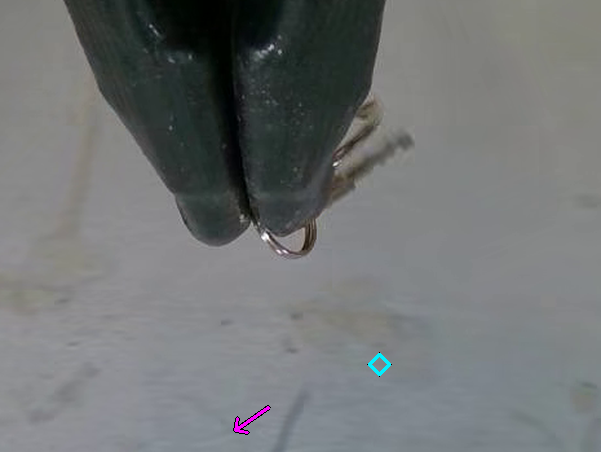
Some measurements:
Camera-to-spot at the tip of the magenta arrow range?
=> 35.3 cm.
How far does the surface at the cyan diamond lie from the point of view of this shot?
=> 39.6 cm.
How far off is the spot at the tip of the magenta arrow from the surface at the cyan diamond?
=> 11.8 cm.
